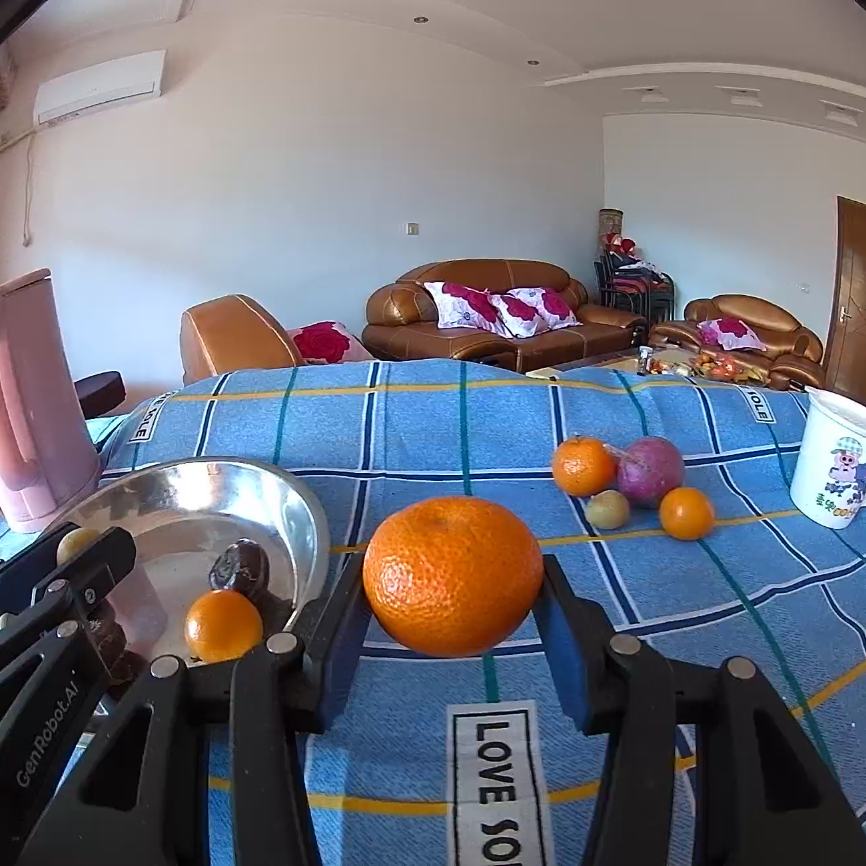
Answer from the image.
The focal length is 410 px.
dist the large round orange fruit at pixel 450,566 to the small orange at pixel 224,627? 13.2cm or so.
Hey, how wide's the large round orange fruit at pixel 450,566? The large round orange fruit at pixel 450,566: about 4.5cm.
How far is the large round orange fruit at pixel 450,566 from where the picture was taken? It's about 9.2cm away.
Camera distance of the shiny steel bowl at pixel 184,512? Roughly 26.2cm.
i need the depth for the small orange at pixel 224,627 The camera is 15.6cm from the small orange at pixel 224,627.
